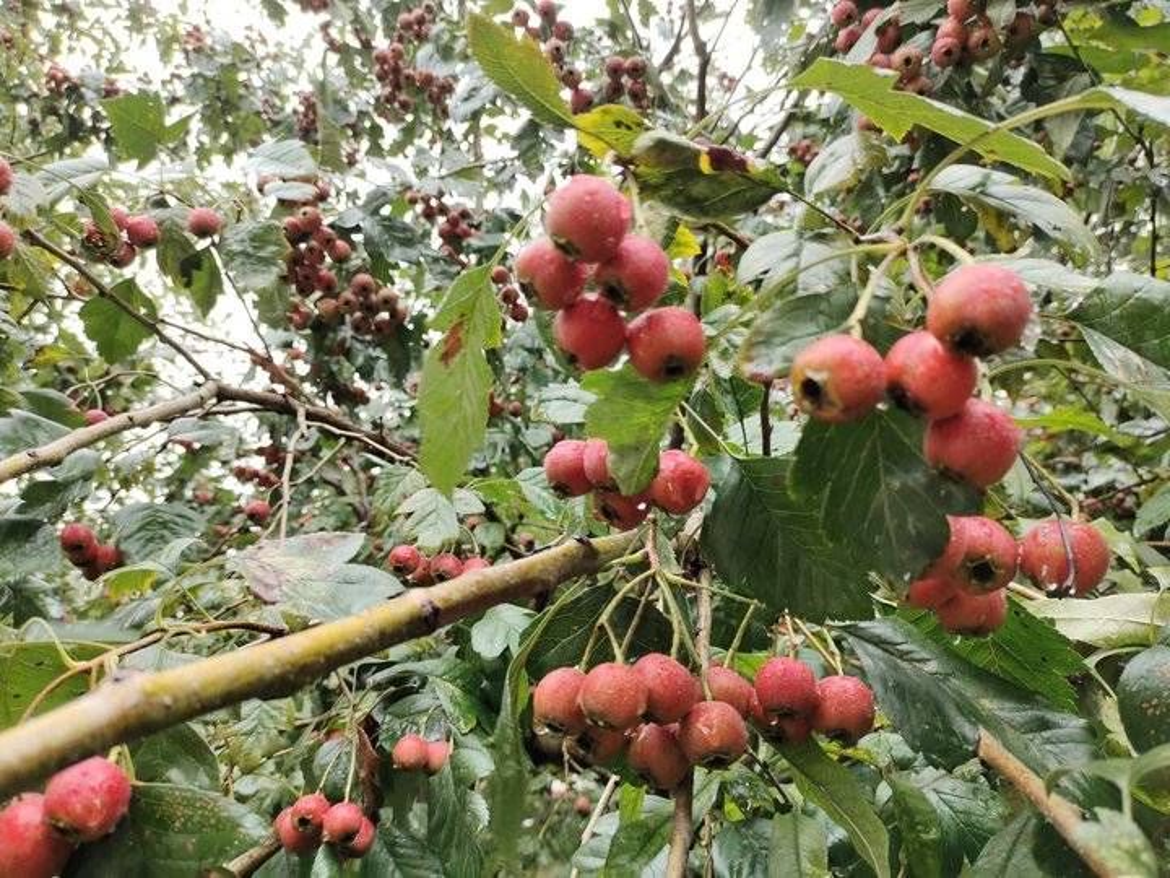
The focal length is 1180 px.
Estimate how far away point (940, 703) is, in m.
0.291
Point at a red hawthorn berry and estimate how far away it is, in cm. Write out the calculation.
Position in the image: (837, 379)
Edge pixels: (792, 384), (884, 374)
Apparent span = √((884 - 792)² + (384 - 374)²) = 93 px
Physical span ≈ 1.7 cm
Depth = focal length · physical span / apparent span = 1180 · 1.7 / 93 = 21.6 cm
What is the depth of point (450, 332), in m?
0.283
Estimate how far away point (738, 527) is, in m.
0.291
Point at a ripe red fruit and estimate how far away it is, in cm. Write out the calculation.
Position in the image: (979, 309)
Edge pixels: (927, 319), (1031, 301)
Apparent span = √((1031 - 927)² + (319 - 301)²) = 106 px
Physical span ≈ 1.8 cm
Depth = focal length · physical span / apparent span = 1180 · 1.8 / 106 = 20.0 cm
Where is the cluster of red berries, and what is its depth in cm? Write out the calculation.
Position in the image: (693, 711)
Edge pixels: (533, 717), (871, 708)
Apparent span = √((871 - 533)² + (717 - 708)²) = 338 px
Physical span ≈ 7.6 cm
Depth = focal length · physical span / apparent span = 1180 · 7.6 / 338 = 26.5 cm
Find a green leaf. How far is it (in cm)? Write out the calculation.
Position in the image: (925, 114)
Edge pixels: (808, 69), (1071, 176)
Apparent span = √((1071 - 808)² + (176 - 69)²) = 284 px
Physical span ≈ 6.2 cm
Depth = focal length · physical span / apparent span = 1180 · 6.2 / 284 = 25.8 cm
